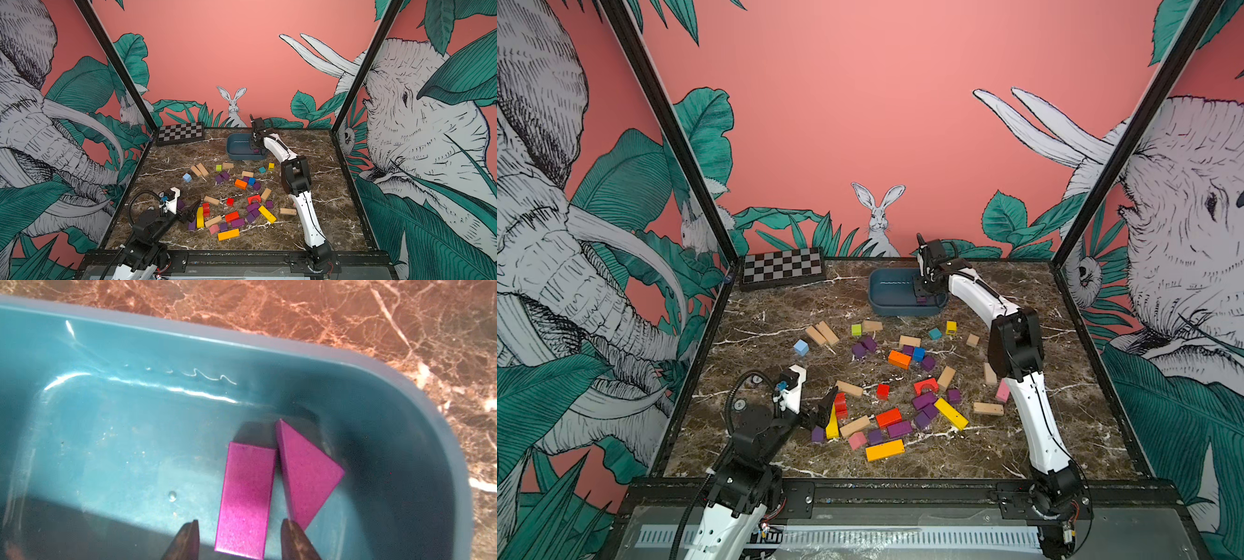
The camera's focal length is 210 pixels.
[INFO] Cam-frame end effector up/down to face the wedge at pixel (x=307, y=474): Up.
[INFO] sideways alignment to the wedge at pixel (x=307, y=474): Right by 3.5 centimetres.
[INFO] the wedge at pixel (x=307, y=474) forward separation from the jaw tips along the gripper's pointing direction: 2.2 centimetres.
